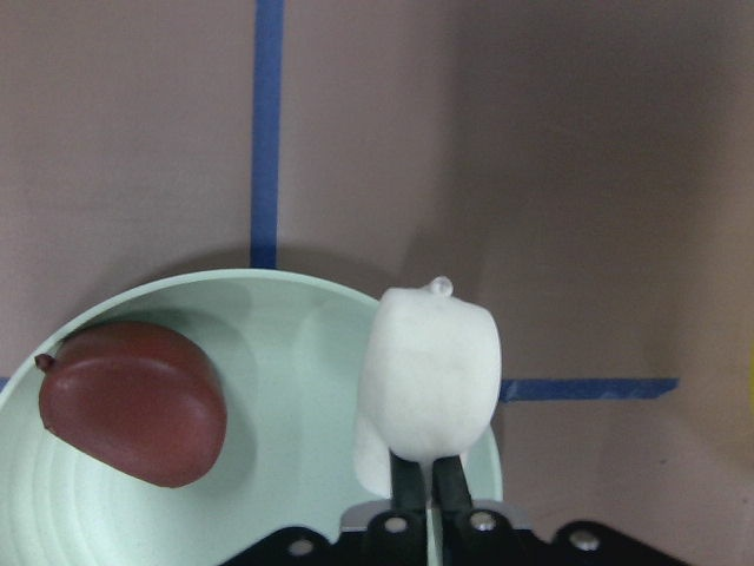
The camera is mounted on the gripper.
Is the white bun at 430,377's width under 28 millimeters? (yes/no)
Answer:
No.
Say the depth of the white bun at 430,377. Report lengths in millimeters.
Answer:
150 millimeters.
